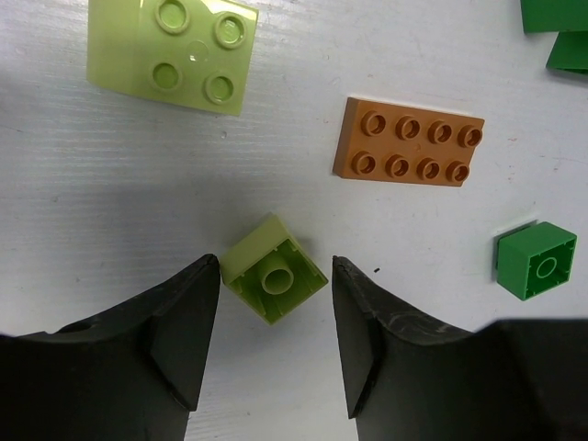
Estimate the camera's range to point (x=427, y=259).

Roughly 19cm from the viewpoint.

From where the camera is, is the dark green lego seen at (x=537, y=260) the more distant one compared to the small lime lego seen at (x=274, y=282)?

yes

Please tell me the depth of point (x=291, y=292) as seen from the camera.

15cm or so.

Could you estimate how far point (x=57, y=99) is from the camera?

Its depth is about 12cm.

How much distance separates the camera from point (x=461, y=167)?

16cm from the camera.

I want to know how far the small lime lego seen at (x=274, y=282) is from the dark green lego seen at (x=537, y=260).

15cm

